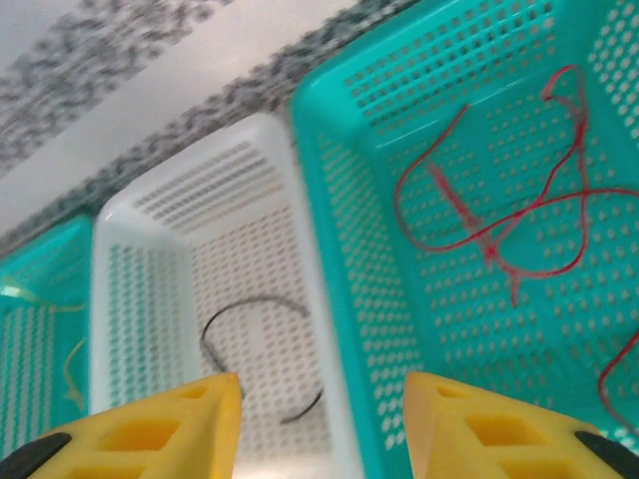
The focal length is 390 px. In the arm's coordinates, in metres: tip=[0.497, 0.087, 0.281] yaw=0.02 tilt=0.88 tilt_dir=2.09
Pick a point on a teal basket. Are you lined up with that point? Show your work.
Teal basket: pixel (411, 308)
Where the gripper would land if it went straight down: (484, 371)
Gap right in the picture ~ -0.053 m
Gap up in the picture ~ 0.052 m
Picture right, in the arm's axes = (cos(yaw), sin(yaw)) = (cos(0.02), sin(0.02)) = (1.000, 0.020)
Picture up, in the arm's axes = (-sin(yaw), cos(yaw)) = (-0.020, 1.000)
Move = gap right * picture right + gap up * picture up = -0.053 * (1.000, 0.020) + 0.052 * (-0.020, 1.000) = (-0.054, 0.051) m
Goal = tip + move = (0.497, 0.087) + (-0.054, 0.051) = (0.443, 0.138) m
Length of the move = sqrt((-0.054)**2 + 0.051**2) = 0.074 m
Lined up (within 0.02 m)? 0.074 >= 0.02, so no
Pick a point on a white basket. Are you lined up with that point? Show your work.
White basket: pixel (196, 239)
Where the gripper would land if it went straight down: (484, 371)
Gap right in the picture ~ -0.322 m
Gap up in the picture ~ 0.157 m
Picture right, in the arm's axes = (cos(yaw), sin(yaw)) = (cos(0.02), sin(0.02)) = (1.000, 0.020)
Picture up, in the arm's axes = (-sin(yaw), cos(yaw)) = (-0.020, 1.000)
Move = gap right * picture right + gap up * picture up = -0.322 * (1.000, 0.020) + 0.157 * (-0.020, 1.000) = (-0.325, 0.151) m
Goal = tip + move = (0.497, 0.087) + (-0.325, 0.151) = (0.172, 0.238) m
Length of the move = sqrt((-0.325)**2 + 0.151**2) = 0.358 m
Lined up (within 0.02 m)? 0.358 >= 0.02, so no
